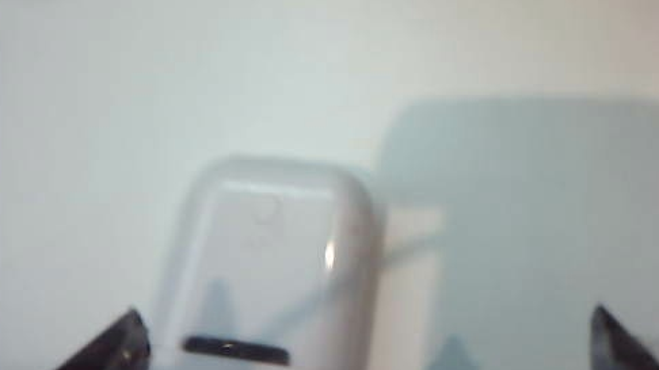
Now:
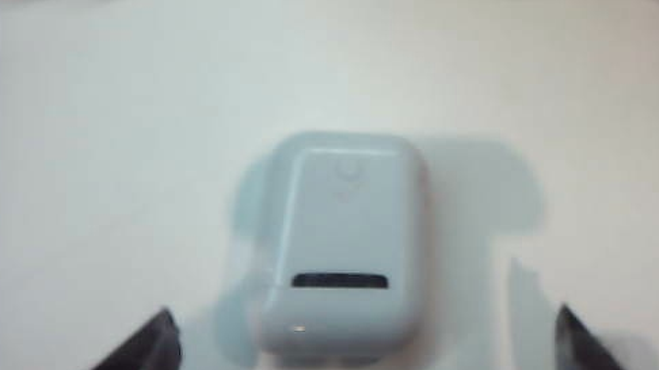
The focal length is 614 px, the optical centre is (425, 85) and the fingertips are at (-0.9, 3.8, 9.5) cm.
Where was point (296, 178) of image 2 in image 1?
[204, 221]
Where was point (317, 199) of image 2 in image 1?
[224, 247]
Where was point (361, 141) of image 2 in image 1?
[290, 174]
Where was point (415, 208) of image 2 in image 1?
[336, 266]
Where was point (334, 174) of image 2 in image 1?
[249, 218]
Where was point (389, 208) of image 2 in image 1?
[305, 264]
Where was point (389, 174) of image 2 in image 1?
[310, 221]
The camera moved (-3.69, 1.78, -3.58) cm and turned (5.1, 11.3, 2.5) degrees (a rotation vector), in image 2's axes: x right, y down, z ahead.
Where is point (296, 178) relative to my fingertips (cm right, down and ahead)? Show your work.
In image 1: (204, 221)
Lens distortion: small
With the camera's turn undone = (204, 221) rotated by (-5.1, -11.3, -2.5) degrees = (55, 310)
Disparity in x = 55 - 296 = -241 px
Pixels from centre = 55 - 425 = -370 px
Depth = (focal length · move right - pixels from centre · move ahead) / disparity = (614 · (-3.69) - (-370) · (-3.58)) / (-241) = (-2265.66 - 1324.6) / (-241) = -3590.26 / (-241) = 14.9 cm
Right of the camera = (x - centre x) · depth / focal length = (296 - 425) · 14.9 / 614 = -3.1 cm
Down from the camera = (y - centre y) · depth / focal length = (178 - 85) · 14.9 / 614 = 2.3 cm
From the fingertips = (right, down, depth) - fingertips = (-3.1, 2.3, 14.9) - (-0.9, 3.8, 9.5) = (-2.2, -1.5, 5.4) cm
Would closing now pinch that exact spot? no
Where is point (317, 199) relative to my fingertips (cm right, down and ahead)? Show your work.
In image 1: (224, 247)
Lens distortion: small
With the camera's turn undone = (224, 247) rotated by (-5.1, -11.3, -2.5) degrees = (80, 338)
Disparity in x = 80 - 317 = -237 px
Pixels from centre = 80 - 425 = -345 px
Depth = (focal length · move right - pixels from centre · move ahead) / disparity = (614 · (-3.69) - (-345) · (-3.58)) / (-237) = (-2265.66 - 1235.1) / (-237) = -3500.76 / (-237) = 14.8 cm
Right of the camera = (x - centre x) · depth / focal length = (317 - 425) · 14.8 / 614 = -2.6 cm
Down from the camera = (y - centre y) · depth / focal length = (199 - 85) · 14.8 / 614 = 2.7 cm
From the fingertips = (right, down, depth) - fingertips = (-2.6, 2.7, 14.8) - (-0.9, 3.8, 9.5) = (-1.7, -1.1, 5.3) cm
Would closing now pinch that exact spot? no
